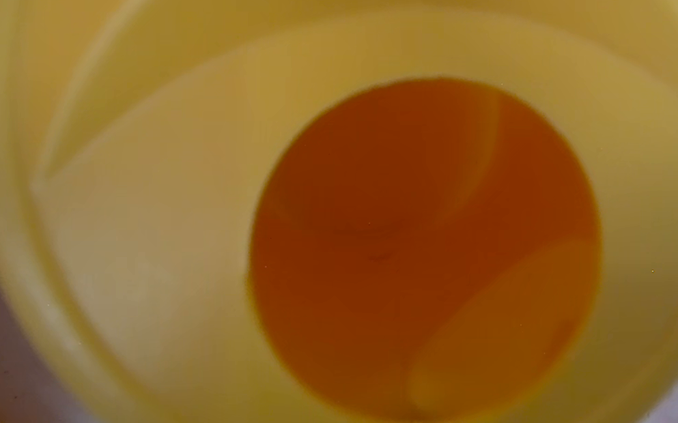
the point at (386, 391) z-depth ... 6.4 cm
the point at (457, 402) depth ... 6.1 cm
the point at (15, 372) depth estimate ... 17.0 cm
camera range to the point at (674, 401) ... 17.5 cm
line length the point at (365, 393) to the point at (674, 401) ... 18.0 cm
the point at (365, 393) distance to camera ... 6.2 cm
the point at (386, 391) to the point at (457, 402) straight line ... 0.9 cm
